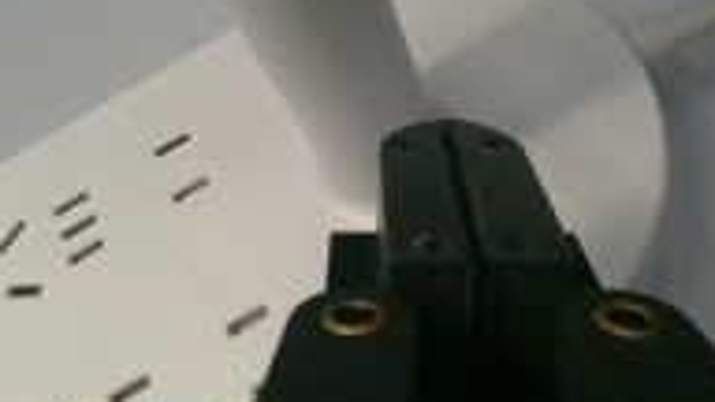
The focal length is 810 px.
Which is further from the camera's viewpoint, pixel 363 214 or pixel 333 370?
pixel 363 214

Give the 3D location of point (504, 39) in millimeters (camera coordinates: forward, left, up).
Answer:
(161, -30, 33)

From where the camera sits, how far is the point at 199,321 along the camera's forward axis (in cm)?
15.0

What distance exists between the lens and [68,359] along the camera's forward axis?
0.155m

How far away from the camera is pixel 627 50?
0.153m

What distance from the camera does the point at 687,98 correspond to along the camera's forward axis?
17.7 cm

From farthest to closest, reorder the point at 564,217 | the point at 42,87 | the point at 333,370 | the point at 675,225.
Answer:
the point at 42,87 → the point at 675,225 → the point at 564,217 → the point at 333,370

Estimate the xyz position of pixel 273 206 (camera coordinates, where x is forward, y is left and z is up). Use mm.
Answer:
(157, 16, -1)

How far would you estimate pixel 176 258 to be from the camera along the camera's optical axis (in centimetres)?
15.8

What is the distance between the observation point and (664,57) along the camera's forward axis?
18.3 centimetres

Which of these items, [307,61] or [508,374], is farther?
[307,61]

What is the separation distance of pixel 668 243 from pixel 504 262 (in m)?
0.103

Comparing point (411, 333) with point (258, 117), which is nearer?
point (411, 333)

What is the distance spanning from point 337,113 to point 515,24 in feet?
0.178

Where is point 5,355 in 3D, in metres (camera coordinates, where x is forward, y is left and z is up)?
(0.159, 0.068, -0.029)

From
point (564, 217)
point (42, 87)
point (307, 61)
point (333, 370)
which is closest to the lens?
point (333, 370)

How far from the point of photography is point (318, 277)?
14.7cm

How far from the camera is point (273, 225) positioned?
15.5 centimetres

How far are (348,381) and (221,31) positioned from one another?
17.8 cm

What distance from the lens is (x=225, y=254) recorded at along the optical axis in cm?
15.5

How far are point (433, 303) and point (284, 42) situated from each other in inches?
2.00

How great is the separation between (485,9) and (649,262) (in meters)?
0.062

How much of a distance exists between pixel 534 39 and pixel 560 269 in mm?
95
